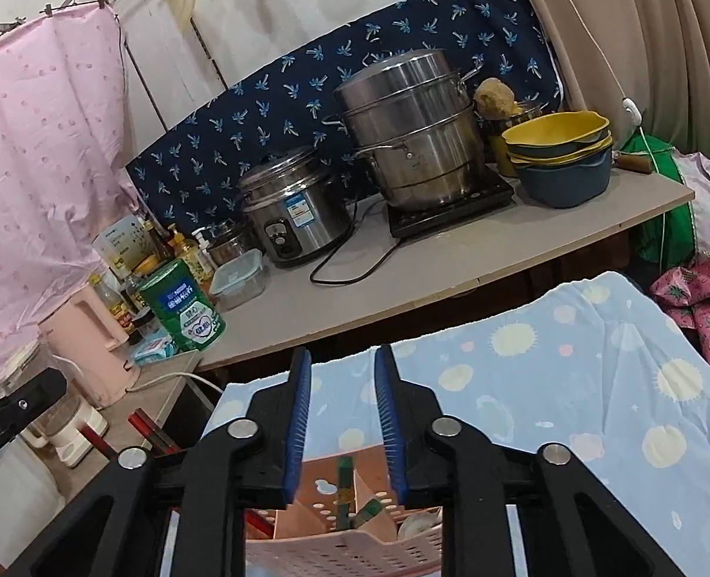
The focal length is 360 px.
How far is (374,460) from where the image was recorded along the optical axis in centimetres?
24.2

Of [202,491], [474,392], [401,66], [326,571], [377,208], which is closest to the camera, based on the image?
[202,491]

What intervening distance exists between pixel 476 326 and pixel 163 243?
1000 mm

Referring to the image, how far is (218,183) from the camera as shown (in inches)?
44.49

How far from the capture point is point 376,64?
2.084 feet

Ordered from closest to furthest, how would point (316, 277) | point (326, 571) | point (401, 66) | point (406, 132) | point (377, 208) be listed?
point (326, 571) < point (401, 66) < point (406, 132) < point (316, 277) < point (377, 208)

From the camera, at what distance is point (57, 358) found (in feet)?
1.84

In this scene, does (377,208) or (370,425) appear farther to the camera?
(377,208)

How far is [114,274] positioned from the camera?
1.02 m

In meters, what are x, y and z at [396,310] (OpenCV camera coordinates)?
(0.068, 0.036, 0.604)

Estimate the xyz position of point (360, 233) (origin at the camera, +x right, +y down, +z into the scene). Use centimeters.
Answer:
(1.6, -14.3, 94.1)

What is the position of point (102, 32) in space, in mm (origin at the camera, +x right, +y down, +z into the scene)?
(-892, -899, 816)

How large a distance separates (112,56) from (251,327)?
1132 mm

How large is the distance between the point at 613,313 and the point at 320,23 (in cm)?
111.7

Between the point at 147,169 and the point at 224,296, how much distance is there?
659 millimetres

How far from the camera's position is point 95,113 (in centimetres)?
88.8

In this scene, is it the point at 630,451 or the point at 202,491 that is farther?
the point at 630,451

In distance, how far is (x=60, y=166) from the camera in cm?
79.8

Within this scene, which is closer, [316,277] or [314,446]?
[314,446]

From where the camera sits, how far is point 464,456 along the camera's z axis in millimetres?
70

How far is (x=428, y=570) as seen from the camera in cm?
24.7

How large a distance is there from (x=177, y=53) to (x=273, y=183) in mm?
721

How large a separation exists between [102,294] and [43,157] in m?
0.48
